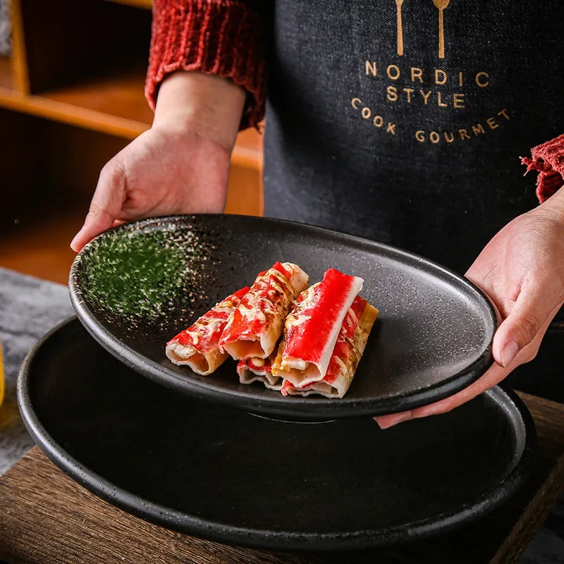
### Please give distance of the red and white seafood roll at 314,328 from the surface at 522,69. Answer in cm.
25.8

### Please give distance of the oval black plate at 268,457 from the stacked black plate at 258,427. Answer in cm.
3.0

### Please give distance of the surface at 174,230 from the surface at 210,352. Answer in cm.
13.9

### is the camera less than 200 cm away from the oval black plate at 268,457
yes

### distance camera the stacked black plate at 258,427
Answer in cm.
74.3

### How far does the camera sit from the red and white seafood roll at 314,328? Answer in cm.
71.4

